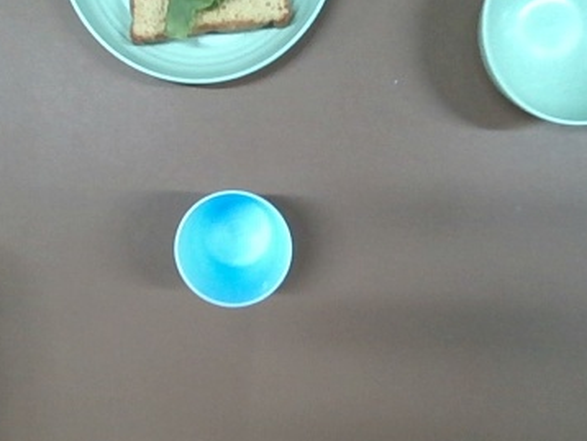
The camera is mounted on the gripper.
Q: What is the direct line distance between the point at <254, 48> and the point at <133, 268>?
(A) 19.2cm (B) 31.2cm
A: (A)
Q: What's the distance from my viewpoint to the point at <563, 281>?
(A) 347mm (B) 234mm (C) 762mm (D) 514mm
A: (D)
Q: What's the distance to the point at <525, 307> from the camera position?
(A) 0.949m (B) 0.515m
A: (B)
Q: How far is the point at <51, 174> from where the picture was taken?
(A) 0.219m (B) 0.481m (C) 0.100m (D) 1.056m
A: (B)
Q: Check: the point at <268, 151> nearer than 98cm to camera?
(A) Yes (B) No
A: (A)
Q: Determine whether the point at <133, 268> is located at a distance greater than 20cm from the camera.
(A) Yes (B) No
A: (A)
